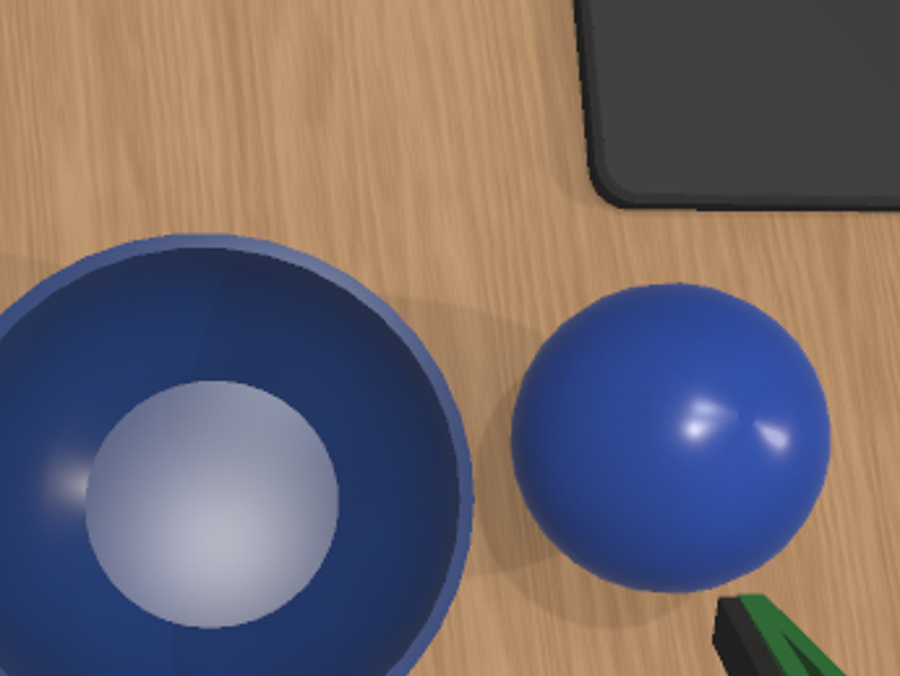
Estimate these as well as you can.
### Do we move right or left to line up with the phone at (820, 82)?
right

### For alignment with the bowl at (196, 502), would you move the gripper left or right?
left

### How far left or right should I steer the arm to line up with the ball at (671, 437)?
right 5.7 centimeters

